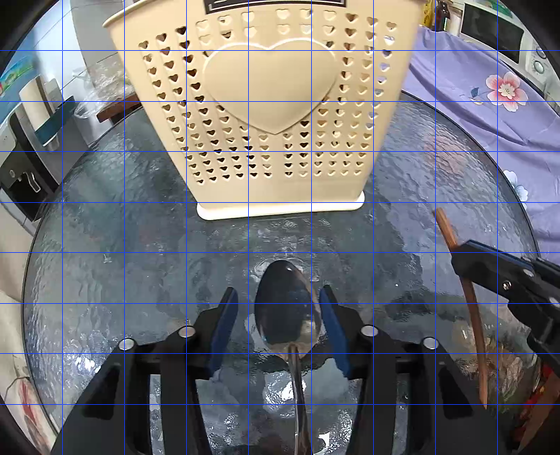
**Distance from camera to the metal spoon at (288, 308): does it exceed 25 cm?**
No

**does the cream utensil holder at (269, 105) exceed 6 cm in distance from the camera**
Yes

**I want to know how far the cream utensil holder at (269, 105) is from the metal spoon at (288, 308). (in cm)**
10.4 cm

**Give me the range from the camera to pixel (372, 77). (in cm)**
7.1 cm

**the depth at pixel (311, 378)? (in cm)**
10.4 cm

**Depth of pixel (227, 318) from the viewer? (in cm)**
9.5 cm

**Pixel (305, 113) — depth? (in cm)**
9.0 cm

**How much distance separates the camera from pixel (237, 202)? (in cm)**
15.1 cm

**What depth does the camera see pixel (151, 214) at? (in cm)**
17.2 cm

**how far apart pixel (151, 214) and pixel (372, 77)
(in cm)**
19.7 cm

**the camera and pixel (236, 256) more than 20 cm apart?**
No

